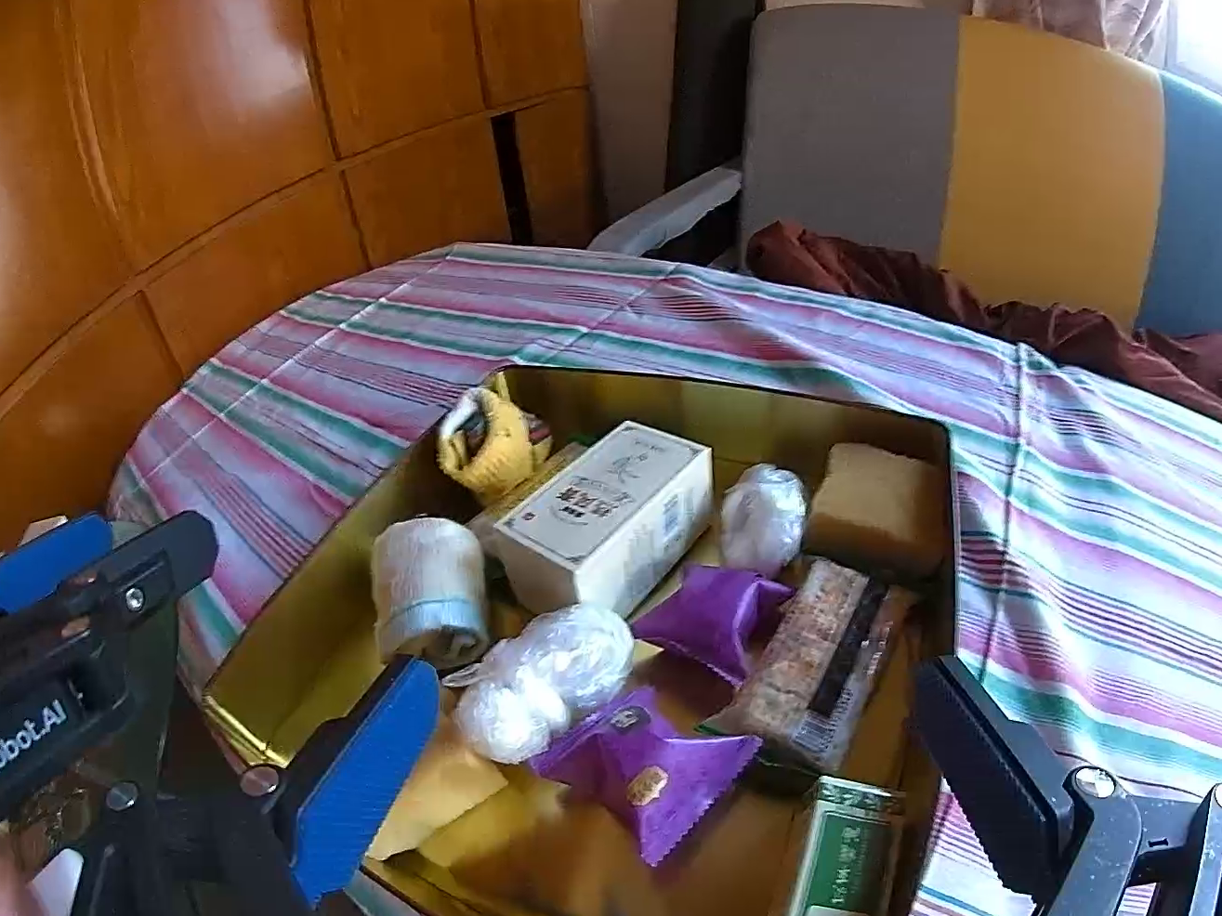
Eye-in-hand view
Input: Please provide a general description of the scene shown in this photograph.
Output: An open container holding an assortment of small items, including wrapped snacks, cartons and rolled fabric pieces, rests on a cloth-covered table. Parts of black and blue gripper equipment are visible at the edges of the view. Wooden panelling and a padded seat back appear in the background.
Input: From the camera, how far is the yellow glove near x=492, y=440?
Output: ~27.3 cm
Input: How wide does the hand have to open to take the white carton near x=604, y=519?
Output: ~6.8 cm
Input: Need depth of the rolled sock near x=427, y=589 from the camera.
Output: ~21.8 cm
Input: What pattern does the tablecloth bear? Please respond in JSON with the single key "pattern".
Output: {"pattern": "striped"}
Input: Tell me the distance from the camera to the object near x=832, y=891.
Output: ~12.9 cm
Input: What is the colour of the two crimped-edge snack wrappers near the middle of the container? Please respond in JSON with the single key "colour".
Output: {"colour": "purple"}
